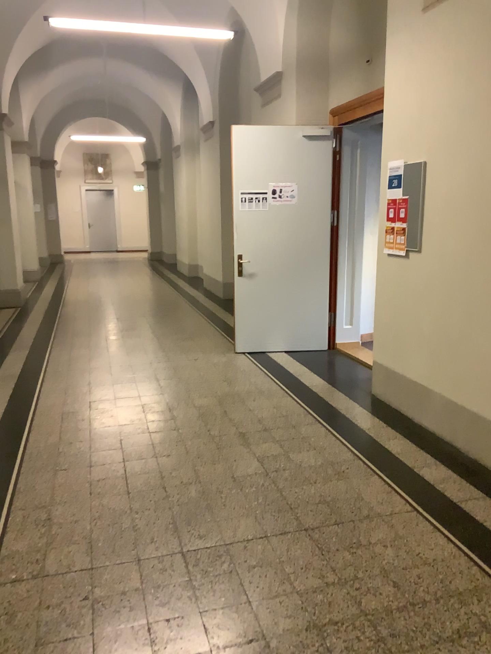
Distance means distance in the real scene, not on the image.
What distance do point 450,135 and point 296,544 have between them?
256 centimetres

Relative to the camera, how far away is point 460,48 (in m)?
3.23

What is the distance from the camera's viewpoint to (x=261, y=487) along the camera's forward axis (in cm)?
305

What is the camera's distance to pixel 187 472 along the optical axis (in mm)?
3227

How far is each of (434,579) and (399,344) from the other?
2.09 m

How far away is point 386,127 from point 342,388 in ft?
6.94

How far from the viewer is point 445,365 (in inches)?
142

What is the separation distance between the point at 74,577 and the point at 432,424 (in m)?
2.53

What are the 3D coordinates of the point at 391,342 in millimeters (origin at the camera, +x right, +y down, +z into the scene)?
(1133, 174, 4199)

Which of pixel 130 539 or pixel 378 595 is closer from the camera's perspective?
pixel 378 595

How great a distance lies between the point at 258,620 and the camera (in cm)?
206

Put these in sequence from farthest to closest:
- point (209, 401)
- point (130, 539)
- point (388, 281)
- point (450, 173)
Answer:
point (209, 401)
point (388, 281)
point (450, 173)
point (130, 539)

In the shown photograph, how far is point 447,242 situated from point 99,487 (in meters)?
2.58

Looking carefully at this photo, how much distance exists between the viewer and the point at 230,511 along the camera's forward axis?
9.24 feet

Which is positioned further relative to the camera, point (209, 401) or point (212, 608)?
point (209, 401)

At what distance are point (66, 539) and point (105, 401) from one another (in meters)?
1.90

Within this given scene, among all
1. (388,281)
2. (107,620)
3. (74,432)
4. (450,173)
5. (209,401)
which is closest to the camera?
(107,620)

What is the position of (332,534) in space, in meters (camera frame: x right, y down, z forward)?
(0.42, 1.03, 2.60)

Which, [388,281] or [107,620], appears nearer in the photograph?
[107,620]

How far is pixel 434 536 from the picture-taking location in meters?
2.57

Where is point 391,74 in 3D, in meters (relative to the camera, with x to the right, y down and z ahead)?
(1.07, -1.79, 3.96)

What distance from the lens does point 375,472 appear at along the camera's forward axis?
126 inches

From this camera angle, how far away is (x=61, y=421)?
400 cm
